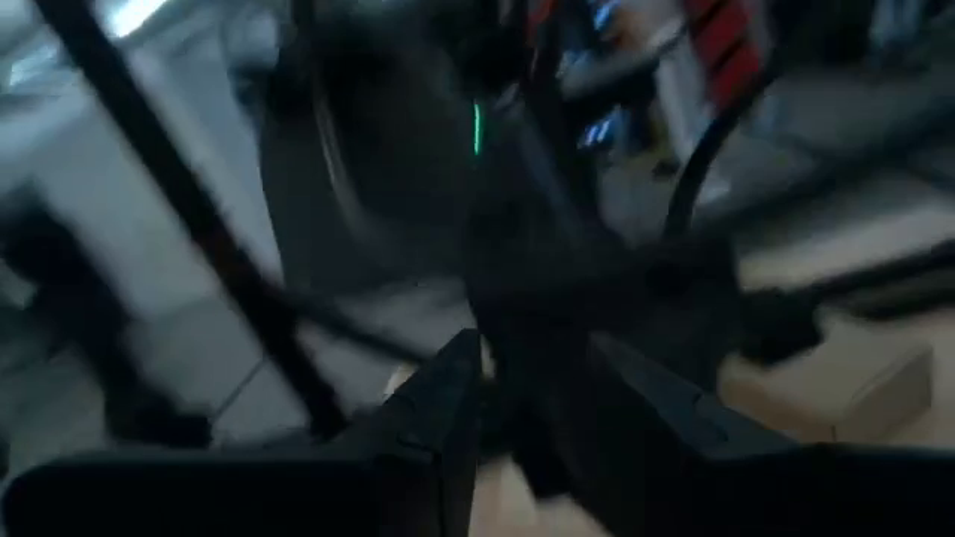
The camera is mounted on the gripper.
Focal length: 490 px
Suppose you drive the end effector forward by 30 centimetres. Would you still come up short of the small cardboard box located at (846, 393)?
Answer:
no
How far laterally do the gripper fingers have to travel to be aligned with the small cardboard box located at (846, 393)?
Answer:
right 9.7 inches
